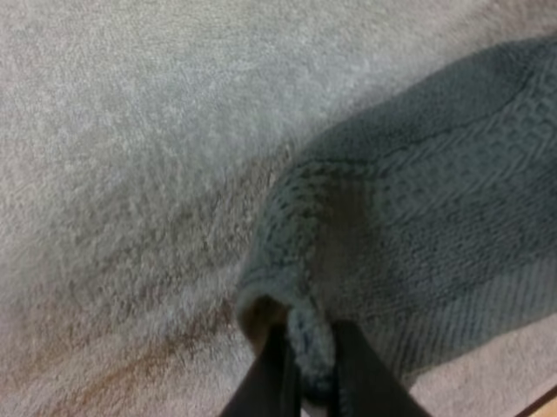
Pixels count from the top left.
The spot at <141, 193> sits 12.0 in from the camera.
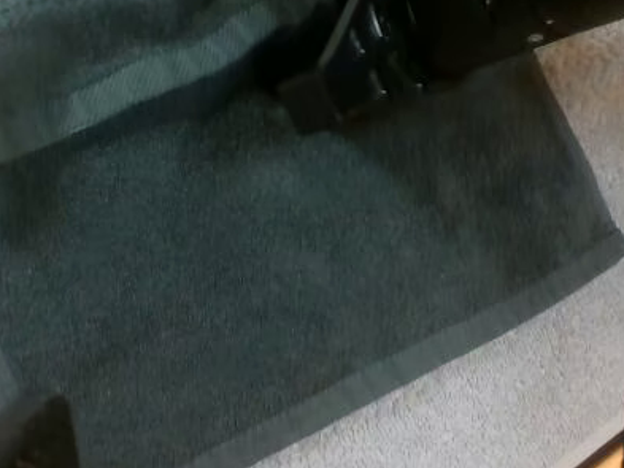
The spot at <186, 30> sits 15.9 in from the camera.
